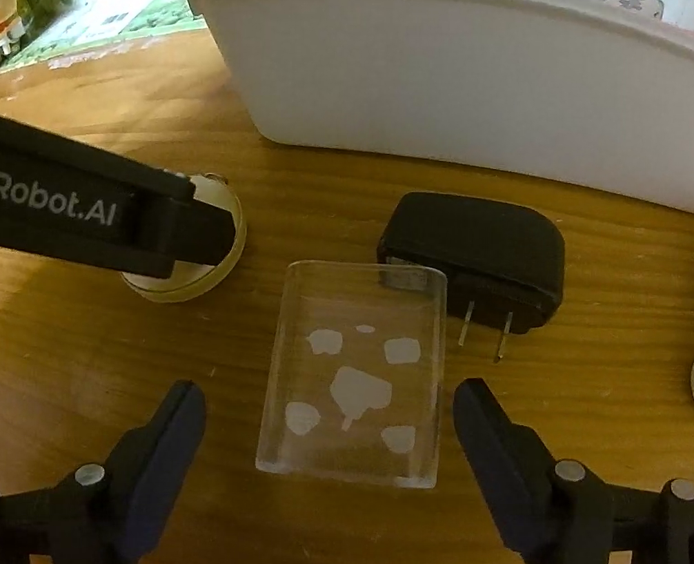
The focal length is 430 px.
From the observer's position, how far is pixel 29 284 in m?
0.163

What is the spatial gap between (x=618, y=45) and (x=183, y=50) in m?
0.253

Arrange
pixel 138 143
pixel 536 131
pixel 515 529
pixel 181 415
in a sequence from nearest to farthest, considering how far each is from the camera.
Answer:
1. pixel 515 529
2. pixel 181 415
3. pixel 536 131
4. pixel 138 143

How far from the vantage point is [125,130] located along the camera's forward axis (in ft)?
0.673

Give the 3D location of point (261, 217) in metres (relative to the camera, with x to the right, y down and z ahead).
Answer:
(-0.034, -0.026, 0.167)

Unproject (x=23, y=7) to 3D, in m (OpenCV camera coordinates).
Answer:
(-0.344, -0.294, 0.284)

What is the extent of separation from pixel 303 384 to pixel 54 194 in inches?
3.76

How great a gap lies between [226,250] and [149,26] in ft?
0.843

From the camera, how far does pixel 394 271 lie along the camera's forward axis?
0.447ft

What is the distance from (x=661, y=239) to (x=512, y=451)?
0.134 metres

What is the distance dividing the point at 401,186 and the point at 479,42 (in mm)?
70

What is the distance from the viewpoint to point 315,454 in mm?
124

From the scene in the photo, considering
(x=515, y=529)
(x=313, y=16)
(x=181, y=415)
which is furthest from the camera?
(x=313, y=16)

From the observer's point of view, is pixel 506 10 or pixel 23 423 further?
pixel 23 423

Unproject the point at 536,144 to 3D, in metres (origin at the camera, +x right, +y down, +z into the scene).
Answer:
(0.072, -0.051, 0.144)

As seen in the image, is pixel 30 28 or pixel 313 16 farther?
pixel 30 28

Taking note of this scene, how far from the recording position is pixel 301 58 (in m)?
0.130

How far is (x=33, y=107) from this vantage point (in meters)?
0.240

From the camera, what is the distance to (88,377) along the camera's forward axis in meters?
0.140

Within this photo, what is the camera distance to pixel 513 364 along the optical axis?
132mm

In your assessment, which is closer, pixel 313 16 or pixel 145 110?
pixel 313 16

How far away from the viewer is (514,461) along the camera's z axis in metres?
0.076

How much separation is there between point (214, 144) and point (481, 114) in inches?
4.83
